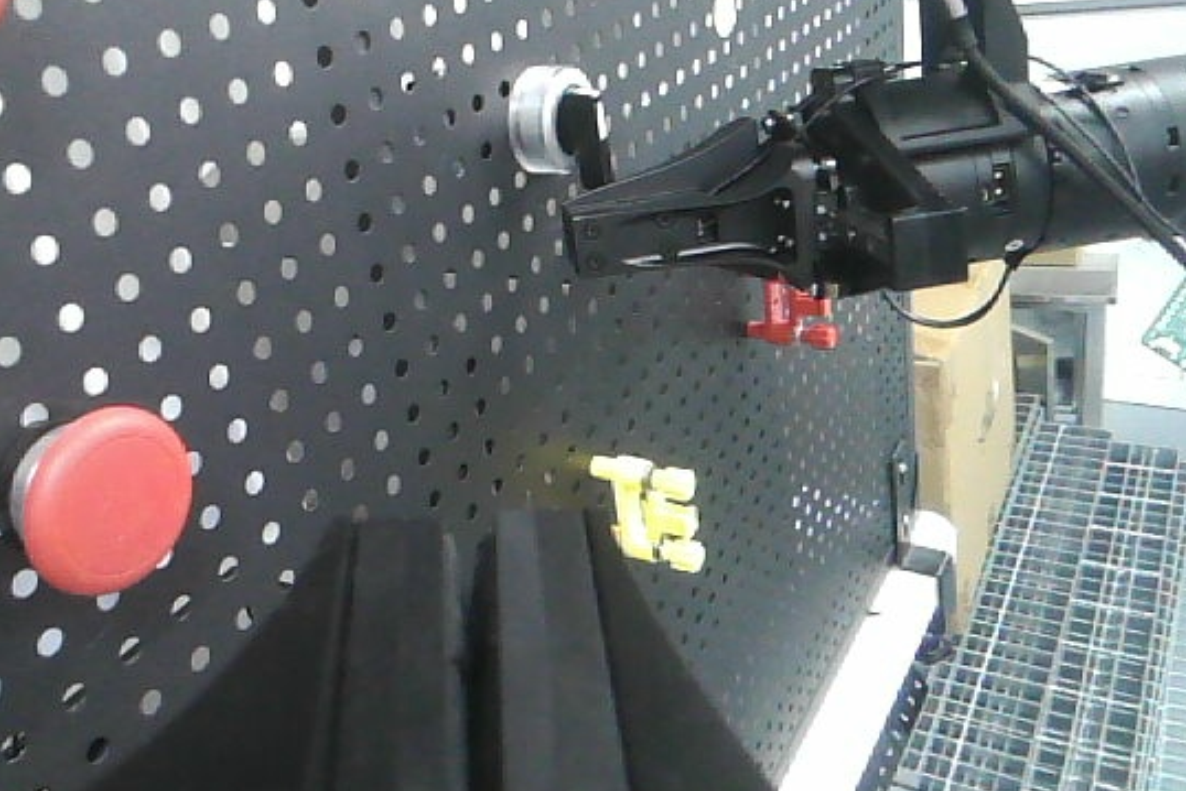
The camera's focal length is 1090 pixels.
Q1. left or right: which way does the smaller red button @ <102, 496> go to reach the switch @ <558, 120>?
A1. Right.

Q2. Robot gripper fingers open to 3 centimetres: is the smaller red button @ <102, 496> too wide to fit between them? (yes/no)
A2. Yes.

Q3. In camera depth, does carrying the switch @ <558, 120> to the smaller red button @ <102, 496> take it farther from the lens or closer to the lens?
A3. Closer.

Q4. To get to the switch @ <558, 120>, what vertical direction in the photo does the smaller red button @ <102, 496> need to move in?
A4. Up.

